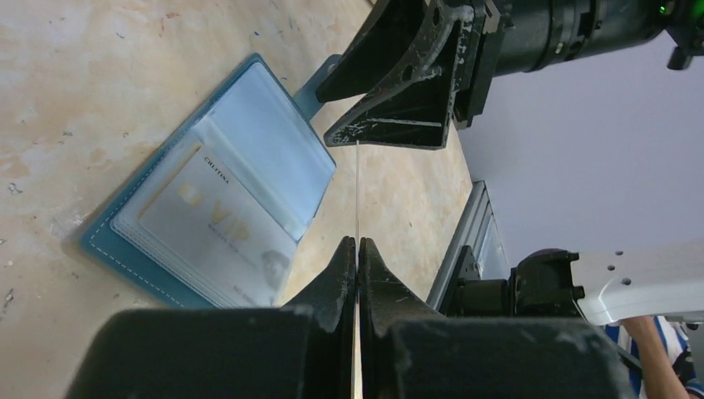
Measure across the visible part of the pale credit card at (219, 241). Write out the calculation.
Physical size: about 5.9 cm
Endpoints: (181, 280), (258, 203)
Size in the image = sqrt((258 - 181)^2 + (280 - 203)^2) = 109 px
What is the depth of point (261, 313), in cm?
3.3
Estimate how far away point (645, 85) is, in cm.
54.2
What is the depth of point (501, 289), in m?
0.440
